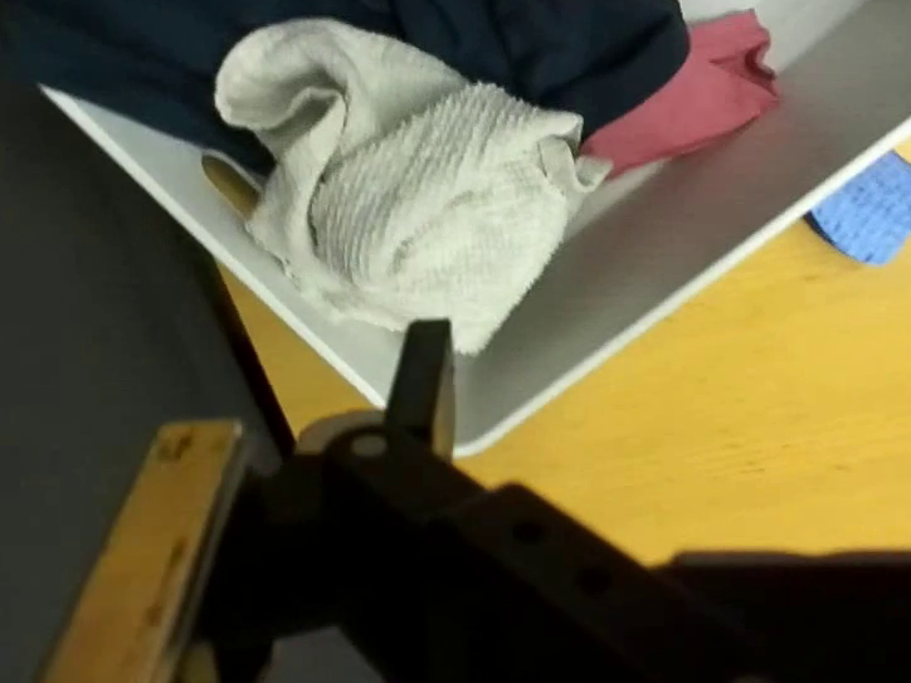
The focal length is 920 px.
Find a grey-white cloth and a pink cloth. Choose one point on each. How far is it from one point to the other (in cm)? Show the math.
Grey-white cloth: at (419, 191), depth ≈ 42.0 cm
Pink cloth: at (695, 96), depth ≈ 49.4 cm
Gap across the image ≈ 14.9 cm
Depth gap = 49.4 - 42.0 = 7.4 cm
Straight-line distance = sqrt(gap across the image^2 + depth gap^2) = sqrt(14.9^2 + 7.4^2) = 16.6 cm
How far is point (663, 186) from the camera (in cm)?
51.7
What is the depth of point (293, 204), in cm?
42.9
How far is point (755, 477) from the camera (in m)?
0.640
